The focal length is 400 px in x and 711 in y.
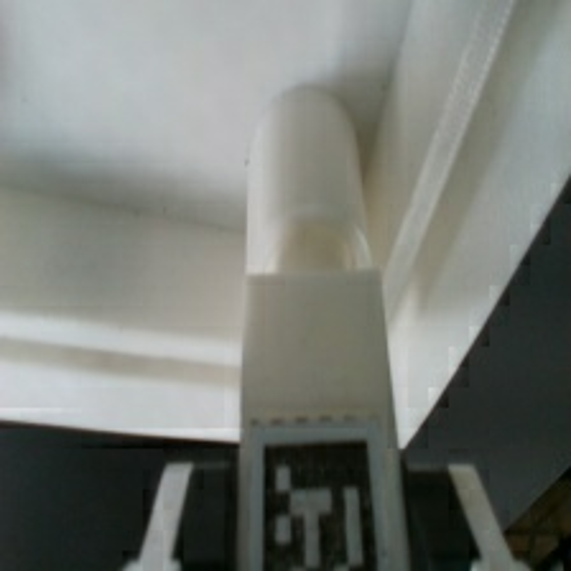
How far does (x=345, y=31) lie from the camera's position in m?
0.11

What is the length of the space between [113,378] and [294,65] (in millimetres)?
74

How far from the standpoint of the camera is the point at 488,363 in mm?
186

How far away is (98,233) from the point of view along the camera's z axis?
0.12 m

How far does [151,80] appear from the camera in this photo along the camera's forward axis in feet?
0.35

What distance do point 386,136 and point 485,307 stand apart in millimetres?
38

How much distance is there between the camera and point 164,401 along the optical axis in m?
0.13

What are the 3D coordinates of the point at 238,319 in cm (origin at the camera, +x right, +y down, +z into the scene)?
(-1.5, 0.6, 11.7)

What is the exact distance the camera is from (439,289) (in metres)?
0.11

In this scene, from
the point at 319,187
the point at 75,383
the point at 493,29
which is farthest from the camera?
the point at 75,383

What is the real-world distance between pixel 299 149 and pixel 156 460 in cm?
14.3

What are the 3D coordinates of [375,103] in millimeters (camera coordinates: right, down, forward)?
(25, -29, 116)

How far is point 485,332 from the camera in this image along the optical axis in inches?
6.92

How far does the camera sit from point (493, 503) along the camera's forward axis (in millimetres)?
262

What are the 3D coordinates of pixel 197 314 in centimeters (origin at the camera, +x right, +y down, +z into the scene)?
(-2.6, 0.5, 11.5)

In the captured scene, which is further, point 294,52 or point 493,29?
point 294,52

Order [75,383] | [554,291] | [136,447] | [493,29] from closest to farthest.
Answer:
[493,29] < [75,383] < [554,291] < [136,447]

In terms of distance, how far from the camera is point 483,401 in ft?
0.66

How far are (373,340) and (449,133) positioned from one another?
33 mm

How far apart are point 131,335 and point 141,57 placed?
42 millimetres

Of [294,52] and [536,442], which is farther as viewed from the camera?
[536,442]

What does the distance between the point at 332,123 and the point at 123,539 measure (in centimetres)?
21.2
